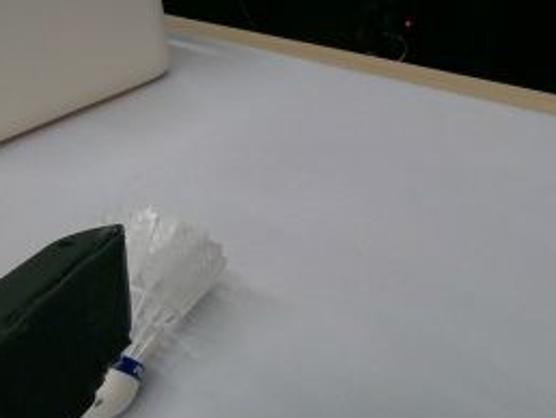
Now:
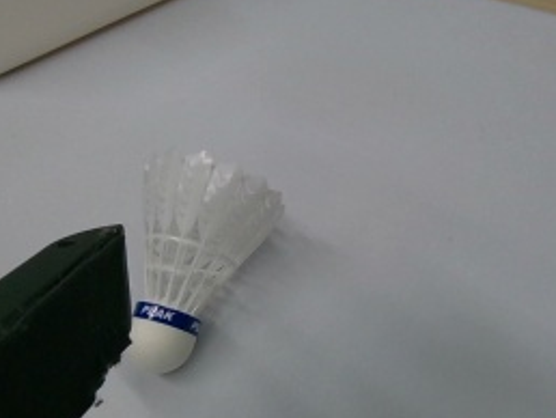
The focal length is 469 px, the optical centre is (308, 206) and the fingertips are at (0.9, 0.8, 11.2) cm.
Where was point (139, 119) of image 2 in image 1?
[94, 192]
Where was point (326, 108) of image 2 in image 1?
[270, 178]
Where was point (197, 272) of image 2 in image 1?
[141, 318]
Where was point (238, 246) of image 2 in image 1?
[181, 293]
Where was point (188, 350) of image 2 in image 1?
[131, 395]
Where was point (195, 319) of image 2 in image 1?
[138, 364]
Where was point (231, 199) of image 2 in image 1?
[174, 249]
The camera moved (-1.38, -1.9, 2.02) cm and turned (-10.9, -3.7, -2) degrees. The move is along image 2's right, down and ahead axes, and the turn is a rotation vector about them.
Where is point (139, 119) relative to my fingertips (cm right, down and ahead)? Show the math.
Match in image 1: (94, 192)
Lens distortion: small
Without the rotation = (94, 192) rotated by (10.9, 3.7, 2) degrees = (127, 96)
Parallax in y = 96 - 119 = -23 px
Pixels from centre = 96 - 206 = -110 px
Depth = (focal length × move down - pixels from centre × move ahead) / parallax = (469 × (-1.9) - (-110) × 2.02) / (-23) = (-891.1 - (-222.2)) / (-23) = -668.9 / (-23) = 29.1 cm
Right of the camera = (x - centre x) × depth / focal length = (139 - 308) × 29.1 / 469 = -10.5 cm
Down from the camera = (y - centre y) × depth / focal length = (119 - 206) × 29.1 / 469 = -5.4 cm
From the fingertips = (right, down, depth) - fingertips = (-10.5, -5.4, 29.1) - (0.9, 0.8, 11.2) = (-11.4, -6.2, 17.9) cm
If I closed now, would that point be between the fingertips? no
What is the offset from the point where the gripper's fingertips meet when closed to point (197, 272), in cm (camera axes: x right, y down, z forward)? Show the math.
Match in image 1: (141, 318)
Lens distortion: small
Without the rotation = (141, 318) rotated by (10.9, 3.7, 2) degrees = (176, 220)
Parallax in y = 220 - 272 = -52 px
Pixels from centre = 220 - 206 = 14 px
Depth = (focal length × move down - pixels from centre × move ahead) / parallax = (469 × (-1.9) - 14 × 2.02) / (-52) = (-891.1 - 28.28) / (-52) = -919.38 / (-52) = 17.7 cm
Right of the camera = (x - centre x) × depth / focal length = (197 - 308) × 17.7 / 469 = -4.2 cm
Down from the camera = (y - centre y) × depth / focal length = (272 - 206) × 17.7 / 469 = 2.5 cm
From the fingertips = (right, down, depth) - fingertips = (-4.2, 2.5, 17.7) - (0.9, 0.8, 11.2) = (-5.1, 1.7, 6.5) cm
If I closed now, would that point be between the fingertips? no
